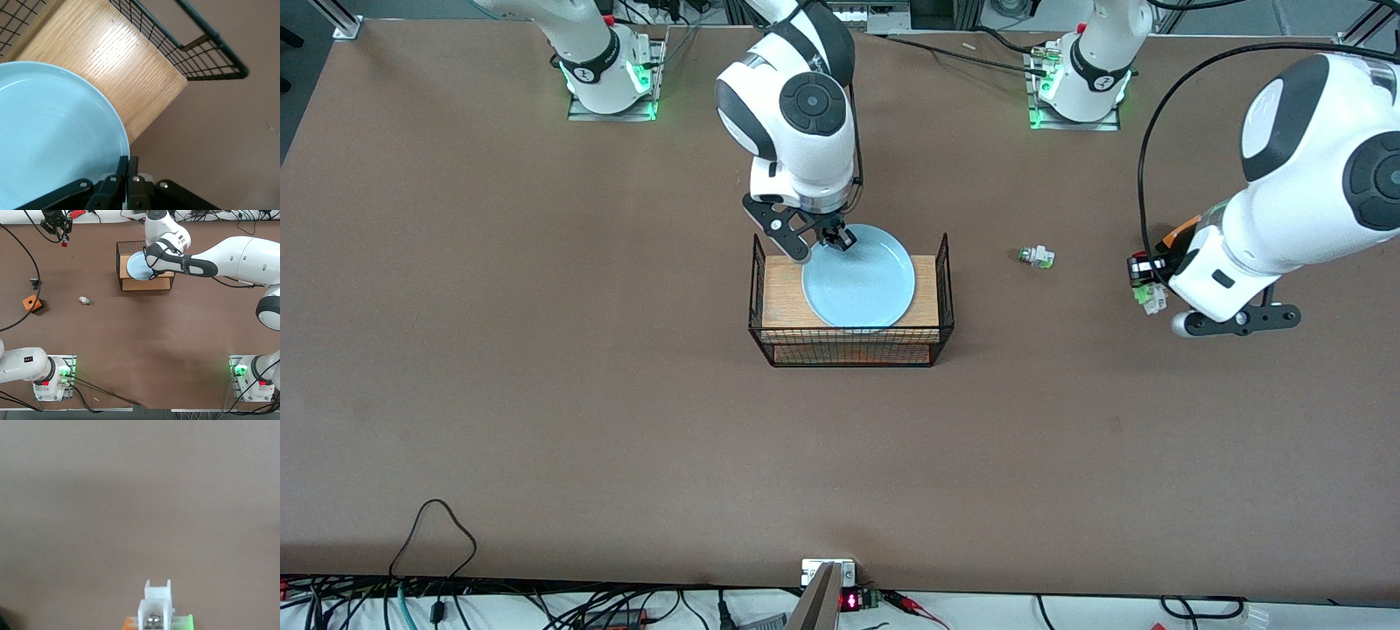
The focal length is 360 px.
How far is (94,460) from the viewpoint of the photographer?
1.545 ft

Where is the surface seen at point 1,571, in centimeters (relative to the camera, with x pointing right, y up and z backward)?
(-19.5, -6.7, -52.6)

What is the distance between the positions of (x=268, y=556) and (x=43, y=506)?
30.9cm

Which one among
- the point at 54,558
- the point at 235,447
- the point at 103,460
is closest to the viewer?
the point at 235,447

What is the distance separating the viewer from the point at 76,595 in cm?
51.8

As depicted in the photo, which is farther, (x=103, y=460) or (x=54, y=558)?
(x=54, y=558)

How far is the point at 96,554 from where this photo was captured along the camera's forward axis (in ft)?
1.637

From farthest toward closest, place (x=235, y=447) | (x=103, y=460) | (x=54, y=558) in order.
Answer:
(x=54, y=558), (x=103, y=460), (x=235, y=447)

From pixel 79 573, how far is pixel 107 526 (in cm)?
8.0

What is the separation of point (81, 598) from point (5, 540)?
13.0cm

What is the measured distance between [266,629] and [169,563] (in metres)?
0.172

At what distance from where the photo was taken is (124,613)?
513 mm

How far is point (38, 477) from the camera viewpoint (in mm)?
487

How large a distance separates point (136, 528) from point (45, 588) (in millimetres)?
161

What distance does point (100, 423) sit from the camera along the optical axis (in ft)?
1.508

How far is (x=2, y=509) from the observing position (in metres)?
0.505

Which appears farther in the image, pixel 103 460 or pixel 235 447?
pixel 103 460

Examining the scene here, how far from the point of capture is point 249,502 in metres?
0.452

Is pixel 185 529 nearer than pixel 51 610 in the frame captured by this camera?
Yes

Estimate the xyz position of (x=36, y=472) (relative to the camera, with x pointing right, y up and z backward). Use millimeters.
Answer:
(-133, 67, -486)

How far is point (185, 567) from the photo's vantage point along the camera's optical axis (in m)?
0.484

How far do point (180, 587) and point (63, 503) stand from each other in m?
0.194

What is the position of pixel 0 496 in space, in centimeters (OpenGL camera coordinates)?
(-18.3, 3.7, -50.1)
